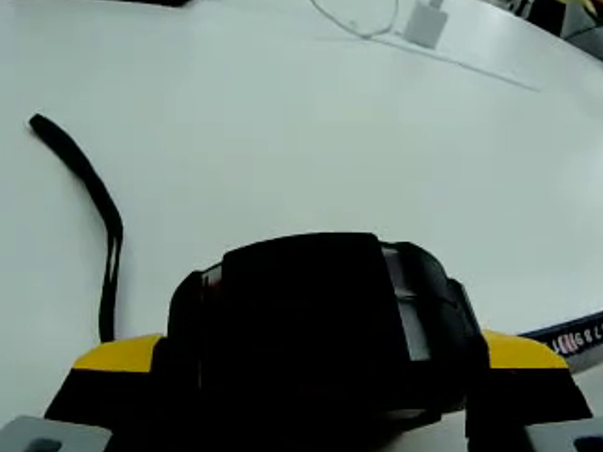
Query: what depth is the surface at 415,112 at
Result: roughly 32.6 centimetres
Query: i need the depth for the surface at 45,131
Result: roughly 19.2 centimetres
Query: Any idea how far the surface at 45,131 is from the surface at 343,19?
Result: roughly 38.6 centimetres
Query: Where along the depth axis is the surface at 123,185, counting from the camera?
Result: roughly 19.5 centimetres
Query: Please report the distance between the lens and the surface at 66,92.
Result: roughly 22.7 centimetres
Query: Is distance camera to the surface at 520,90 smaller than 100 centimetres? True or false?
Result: true
